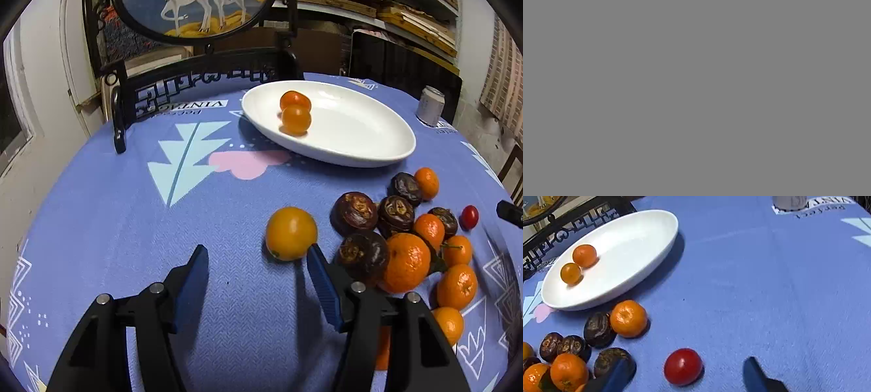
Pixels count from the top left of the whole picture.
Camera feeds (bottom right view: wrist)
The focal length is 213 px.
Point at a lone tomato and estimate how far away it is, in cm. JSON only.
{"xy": [683, 366], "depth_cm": 15.5}
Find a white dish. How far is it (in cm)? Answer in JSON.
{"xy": [642, 250], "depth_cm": 33.3}
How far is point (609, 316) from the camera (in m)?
0.23
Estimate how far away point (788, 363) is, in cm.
14.9
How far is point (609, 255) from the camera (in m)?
0.36
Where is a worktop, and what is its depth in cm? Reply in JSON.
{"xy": [788, 292], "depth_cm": 19.6}
